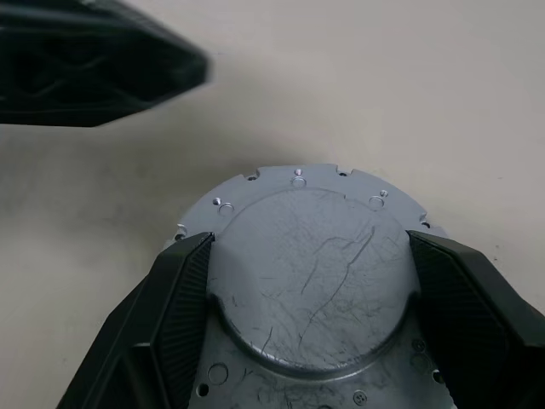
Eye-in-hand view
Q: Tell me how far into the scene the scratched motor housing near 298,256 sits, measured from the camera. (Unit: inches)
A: 3.6 in
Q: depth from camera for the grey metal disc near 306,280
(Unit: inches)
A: 3.4 in
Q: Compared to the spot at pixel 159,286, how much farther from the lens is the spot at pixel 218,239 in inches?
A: 1.1 in
